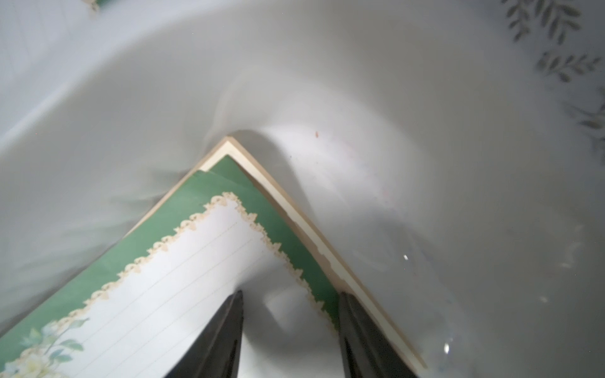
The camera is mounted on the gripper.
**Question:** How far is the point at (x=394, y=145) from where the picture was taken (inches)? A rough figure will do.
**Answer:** The point at (x=394, y=145) sits about 4 inches away.

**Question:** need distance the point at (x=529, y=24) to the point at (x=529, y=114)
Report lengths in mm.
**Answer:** They're about 34 millimetres apart.

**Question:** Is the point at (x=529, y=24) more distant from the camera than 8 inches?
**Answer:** no

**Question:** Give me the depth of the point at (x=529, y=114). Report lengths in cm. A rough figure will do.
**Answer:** Close to 9 centimetres.

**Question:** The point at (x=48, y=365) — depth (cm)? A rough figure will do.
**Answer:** The point at (x=48, y=365) sits about 9 centimetres away.

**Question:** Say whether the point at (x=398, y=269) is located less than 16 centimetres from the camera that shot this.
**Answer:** yes

